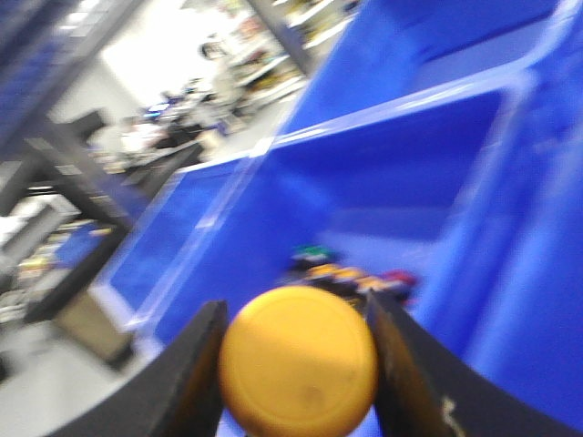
The z-distance from the camera to the spot at pixel (449, 168) is 45.4 cm.
The straight-line distance between the spot at pixel (449, 168) and the spot at pixel (532, 343) is 25.7 cm.
Measured point to point, the spot at pixel (402, 151) and the spot at pixel (342, 211) are 20.8 cm apart.
The distance between the camera and the spot at pixel (532, 343) comes out to 22.3 cm.
